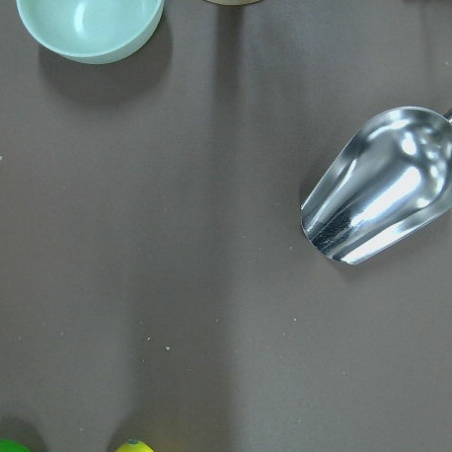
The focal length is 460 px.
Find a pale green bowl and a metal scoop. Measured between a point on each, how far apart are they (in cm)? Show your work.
Pale green bowl: pixel (90, 20), depth ≈ 44.6 cm
Metal scoop: pixel (399, 175), depth ≈ 39.3 cm
Difference across the image ≈ 32.2 cm
Depth difference = 44.6 - 39.3 = 5.3 cm
Straight-line distance = √(difference across the image² + depth difference²) = √(32.2² + 5.3²) = 32.6 cm
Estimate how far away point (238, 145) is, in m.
0.430
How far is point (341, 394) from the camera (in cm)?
39.6
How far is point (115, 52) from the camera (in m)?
0.401
